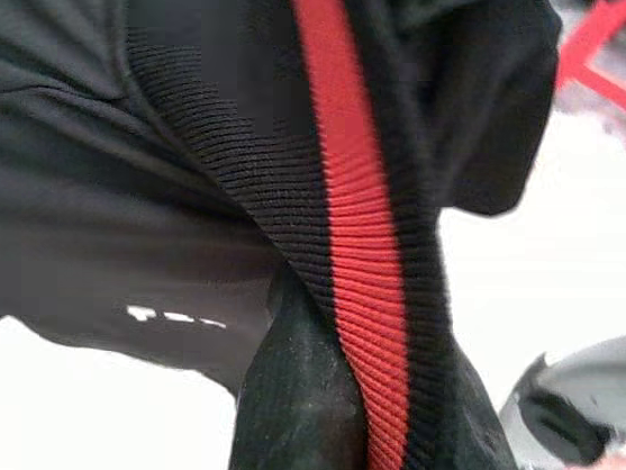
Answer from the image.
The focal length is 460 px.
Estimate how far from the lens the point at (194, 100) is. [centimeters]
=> 8.3
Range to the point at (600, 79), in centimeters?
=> 95.8
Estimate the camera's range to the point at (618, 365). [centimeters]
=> 31.4
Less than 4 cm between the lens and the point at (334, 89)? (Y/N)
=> N
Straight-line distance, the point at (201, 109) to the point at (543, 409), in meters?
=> 0.416
